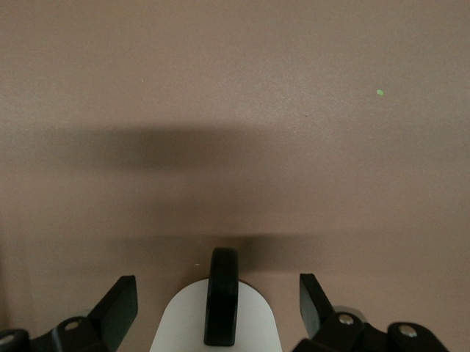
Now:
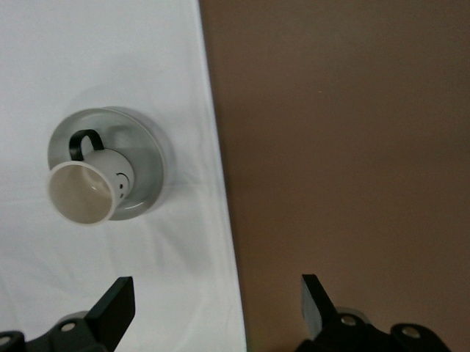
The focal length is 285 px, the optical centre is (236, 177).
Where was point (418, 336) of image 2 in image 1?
on the gripper
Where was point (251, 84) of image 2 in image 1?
[58, 237]
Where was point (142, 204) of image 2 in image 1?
out of view
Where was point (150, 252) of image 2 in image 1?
out of view
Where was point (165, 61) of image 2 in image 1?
out of view
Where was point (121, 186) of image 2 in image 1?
out of view
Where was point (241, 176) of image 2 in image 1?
out of view
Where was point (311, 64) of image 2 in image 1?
[172, 217]
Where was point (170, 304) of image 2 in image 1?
out of view
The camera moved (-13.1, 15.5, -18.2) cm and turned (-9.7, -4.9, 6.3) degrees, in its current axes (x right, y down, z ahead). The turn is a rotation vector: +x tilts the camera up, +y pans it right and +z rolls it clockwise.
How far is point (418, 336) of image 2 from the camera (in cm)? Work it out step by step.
Same point in image 1: it moves with the camera, so can't triangulate
Depth by eye ~ 9.2 cm
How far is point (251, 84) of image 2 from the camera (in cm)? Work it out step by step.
Same point in image 1: (58, 237)
Lens distortion: small
With the camera's turn undone = (58, 237) rotated by (9.7, 4.9, -6.3) degrees = (99, 203)
Shift in x = 99 - 251 = -152 px
Pixels from centre = 99 - 236 = -137 px
Depth = (focal length * move right - pixels from centre * move ahead) / shift = (285 * (-13.1) - (-137) * (-18.2)) / (-152) = (-3733.5 - 2493.4) / (-152) = -6226.9 / (-152) = 41.0 cm
